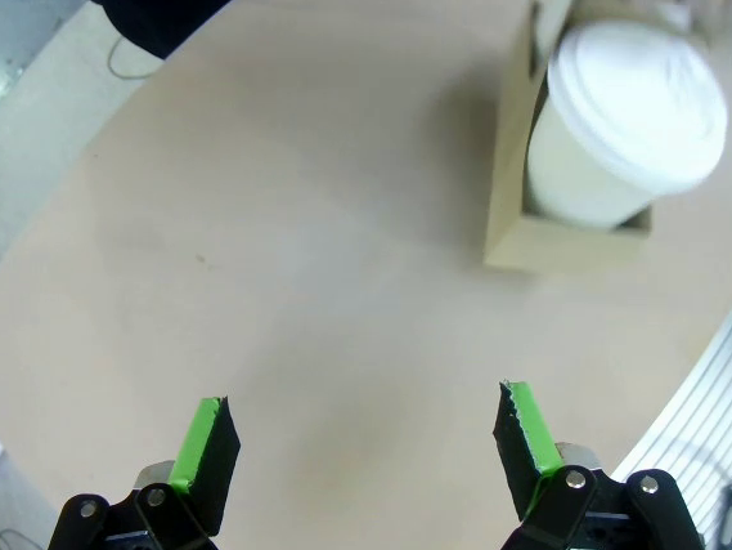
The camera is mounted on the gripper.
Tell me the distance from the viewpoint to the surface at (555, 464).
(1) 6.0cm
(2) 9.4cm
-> 2
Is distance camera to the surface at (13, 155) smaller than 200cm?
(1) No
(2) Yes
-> 2
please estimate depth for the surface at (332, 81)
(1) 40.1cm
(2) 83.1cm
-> 1
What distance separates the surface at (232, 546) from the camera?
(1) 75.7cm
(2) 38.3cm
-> 2
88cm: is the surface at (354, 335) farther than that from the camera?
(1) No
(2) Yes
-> 1
